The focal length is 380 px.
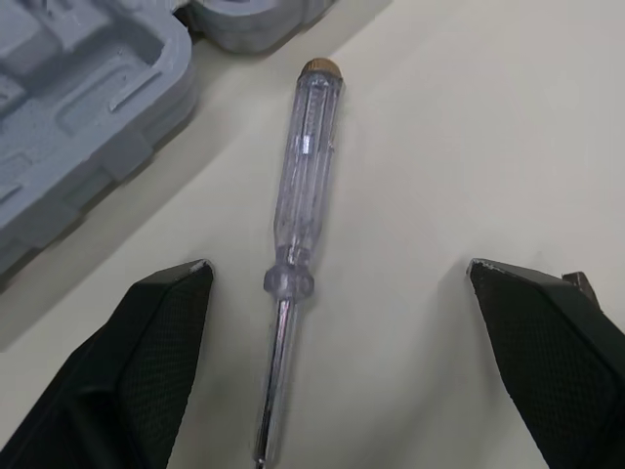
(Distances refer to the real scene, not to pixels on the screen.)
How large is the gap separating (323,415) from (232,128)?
0.081 m

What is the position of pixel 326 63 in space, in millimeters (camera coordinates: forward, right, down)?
(112, 3, -51)

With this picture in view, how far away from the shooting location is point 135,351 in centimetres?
6.0

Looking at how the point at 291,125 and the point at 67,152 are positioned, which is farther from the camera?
the point at 291,125

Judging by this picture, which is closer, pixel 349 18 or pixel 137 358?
pixel 137 358

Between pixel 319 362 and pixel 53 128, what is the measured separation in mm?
95

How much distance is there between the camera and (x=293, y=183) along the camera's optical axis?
105mm

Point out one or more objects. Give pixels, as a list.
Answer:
- clear-handled screwdriver [298, 235]

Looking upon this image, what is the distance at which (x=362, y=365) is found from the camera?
0.096m

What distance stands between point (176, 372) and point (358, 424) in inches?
1.81

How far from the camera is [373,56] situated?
12.1 cm

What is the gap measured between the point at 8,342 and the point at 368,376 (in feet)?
0.290

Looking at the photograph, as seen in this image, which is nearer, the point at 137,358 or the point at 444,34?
the point at 137,358

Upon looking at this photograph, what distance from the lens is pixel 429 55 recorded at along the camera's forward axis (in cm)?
12.3

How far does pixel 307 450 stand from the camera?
90 millimetres

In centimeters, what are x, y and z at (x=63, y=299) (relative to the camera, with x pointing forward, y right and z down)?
(9.5, -6.3, 1.6)

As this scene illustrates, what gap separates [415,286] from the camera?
0.102 meters

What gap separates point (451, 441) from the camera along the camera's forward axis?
9.2 centimetres
